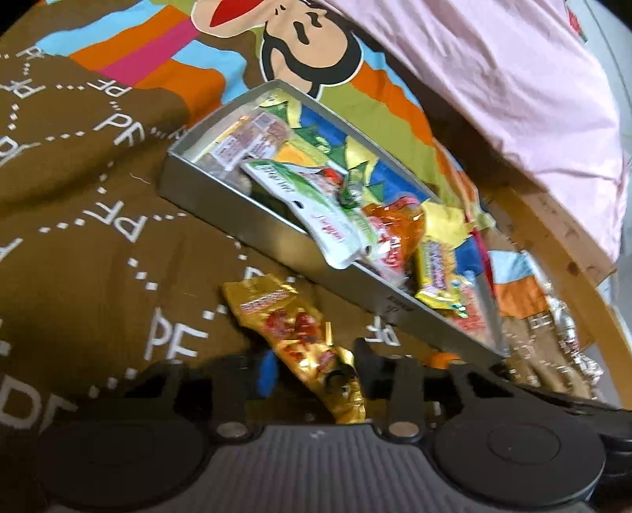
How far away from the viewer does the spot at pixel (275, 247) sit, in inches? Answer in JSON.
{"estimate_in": 7.2}
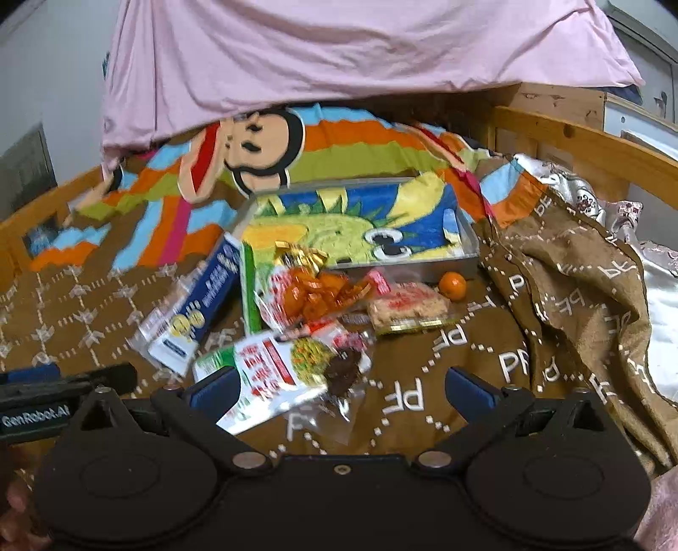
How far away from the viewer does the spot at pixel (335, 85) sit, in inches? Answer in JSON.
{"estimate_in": 24.8}
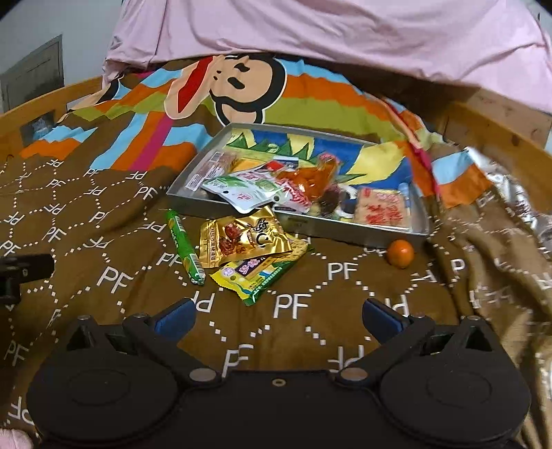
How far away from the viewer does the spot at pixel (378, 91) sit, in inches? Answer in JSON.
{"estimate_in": 26.4}
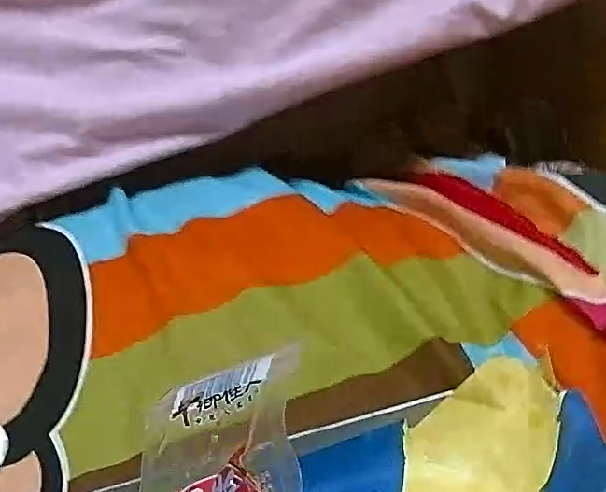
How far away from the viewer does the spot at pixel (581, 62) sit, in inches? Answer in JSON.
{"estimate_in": 23.1}
